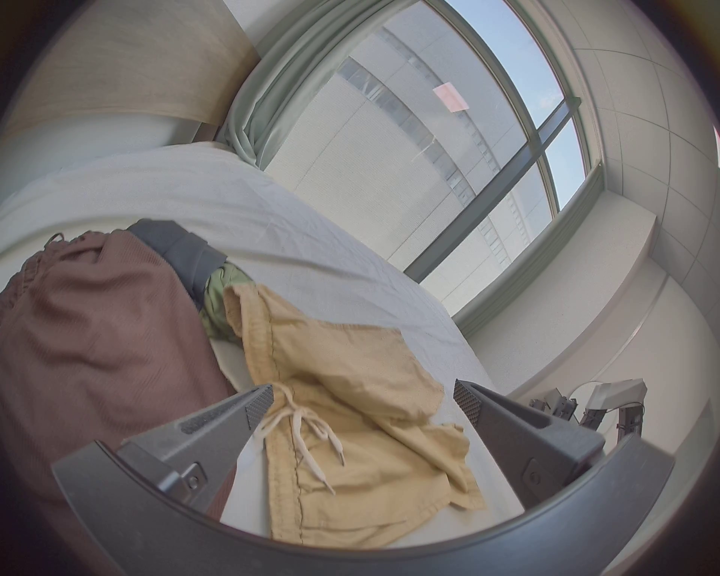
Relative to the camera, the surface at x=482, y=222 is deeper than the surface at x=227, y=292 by 117 centimetres.
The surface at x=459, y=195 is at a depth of 131 centimetres.
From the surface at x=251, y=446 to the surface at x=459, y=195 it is 170 centimetres.
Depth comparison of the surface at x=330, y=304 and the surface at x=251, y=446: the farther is the surface at x=330, y=304.
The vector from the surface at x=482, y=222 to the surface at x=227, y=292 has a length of 171 centimetres.
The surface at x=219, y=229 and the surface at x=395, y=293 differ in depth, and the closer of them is the surface at x=219, y=229.
